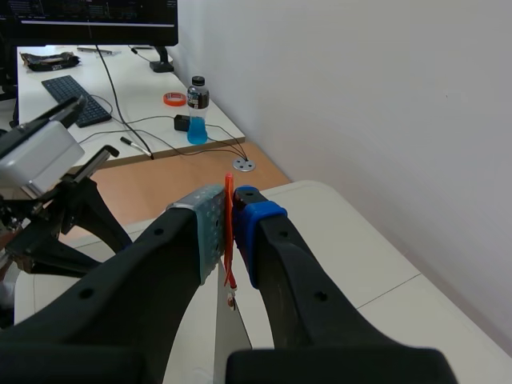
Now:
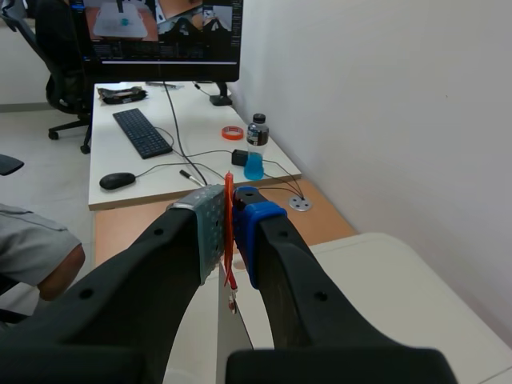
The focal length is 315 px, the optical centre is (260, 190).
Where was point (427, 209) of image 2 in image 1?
[355, 158]
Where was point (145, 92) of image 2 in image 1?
[77, 58]
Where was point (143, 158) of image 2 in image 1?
[79, 126]
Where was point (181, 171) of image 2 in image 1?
[121, 138]
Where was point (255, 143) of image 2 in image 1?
[196, 106]
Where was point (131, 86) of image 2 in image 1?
[61, 52]
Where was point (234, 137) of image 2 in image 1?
[177, 103]
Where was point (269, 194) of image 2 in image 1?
[213, 157]
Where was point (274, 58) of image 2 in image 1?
[212, 19]
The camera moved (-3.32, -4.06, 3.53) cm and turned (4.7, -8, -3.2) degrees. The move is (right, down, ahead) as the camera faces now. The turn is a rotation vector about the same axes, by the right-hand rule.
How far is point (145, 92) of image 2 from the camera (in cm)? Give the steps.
Same point in image 1: (77, 58)
Lens distortion: small
With the camera's turn undone = (77, 58) rotated by (-4.7, 8, 3.2) degrees = (142, 87)
Disparity in y = 87 - 92 = -5 px, too small to triangulate
Depth by eye ≈ 154.4 cm
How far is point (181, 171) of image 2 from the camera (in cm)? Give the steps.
Same point in image 1: (121, 138)
Lens distortion: small
With the camera's turn undone = (121, 138) rotated by (-4.7, 8, 3.2) degrees = (174, 160)
Disparity in y = 160 - 171 = -11 px
Pixels from centre = 160 - 190 = -30 px
Depth = (focal length × move down - pixels from centre × move ahead) / disparity = (315 × (-4.06) - (-30) × 3.53) / (-11) = (-1278.9 - (-105.9)) / (-11) = -1173 / (-11) = 106.6 cm
